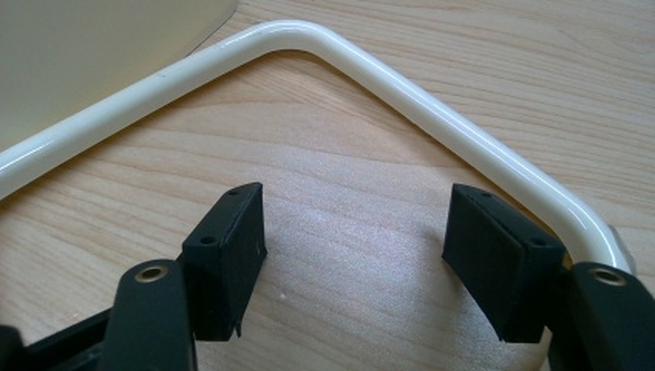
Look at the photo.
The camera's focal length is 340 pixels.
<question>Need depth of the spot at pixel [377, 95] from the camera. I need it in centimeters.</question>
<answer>13.7 cm</answer>
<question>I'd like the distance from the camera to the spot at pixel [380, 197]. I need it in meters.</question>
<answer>0.118 m</answer>
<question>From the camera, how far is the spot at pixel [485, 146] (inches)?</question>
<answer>4.5 in</answer>
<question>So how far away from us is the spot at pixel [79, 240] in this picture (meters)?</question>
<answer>0.109 m</answer>
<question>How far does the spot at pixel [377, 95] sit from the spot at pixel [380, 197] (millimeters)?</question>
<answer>45 mm</answer>
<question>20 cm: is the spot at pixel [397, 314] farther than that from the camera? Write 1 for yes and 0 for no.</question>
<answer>0</answer>
